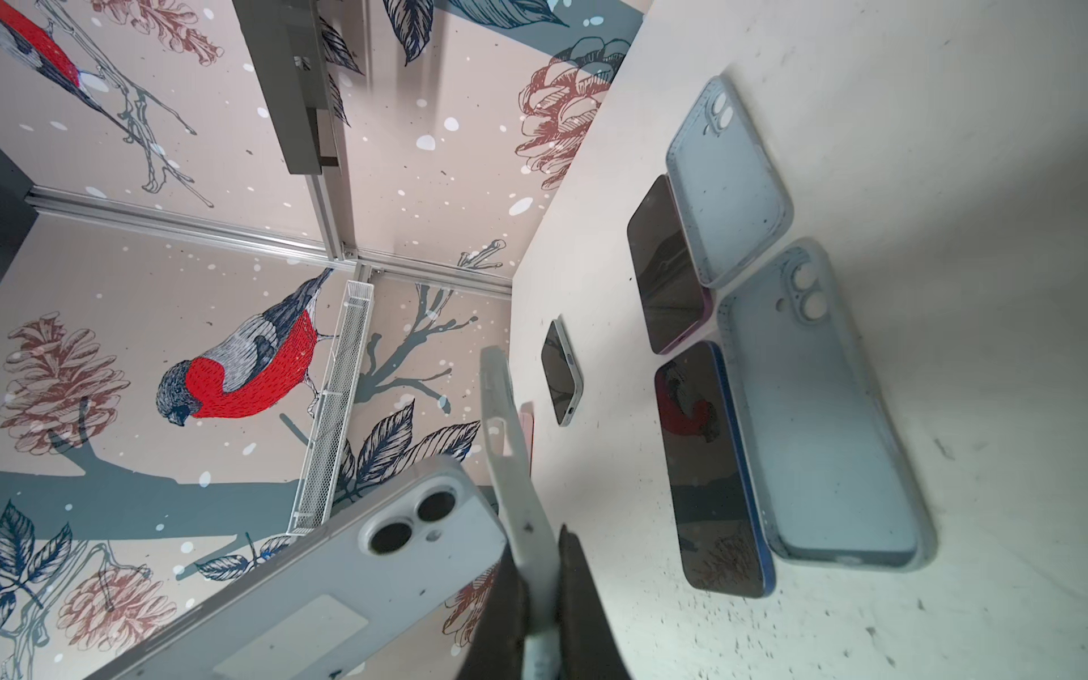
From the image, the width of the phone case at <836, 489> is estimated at seventy-four millimetres.
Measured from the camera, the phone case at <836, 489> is one hundred eighty-five millimetres away.
